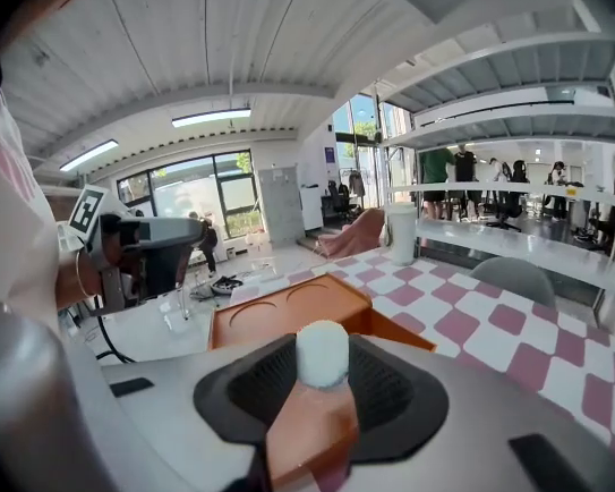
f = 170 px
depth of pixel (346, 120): 16.2 feet.
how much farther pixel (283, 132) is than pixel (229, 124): 2.8 feet.
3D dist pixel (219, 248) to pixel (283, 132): 10.9 feet.
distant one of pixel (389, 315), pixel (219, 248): Pixel (219, 248).
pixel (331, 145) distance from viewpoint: 15.2 feet.
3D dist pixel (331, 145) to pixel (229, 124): 9.3 feet.
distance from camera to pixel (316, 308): 0.9 feet.
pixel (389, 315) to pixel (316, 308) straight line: 0.5 feet.
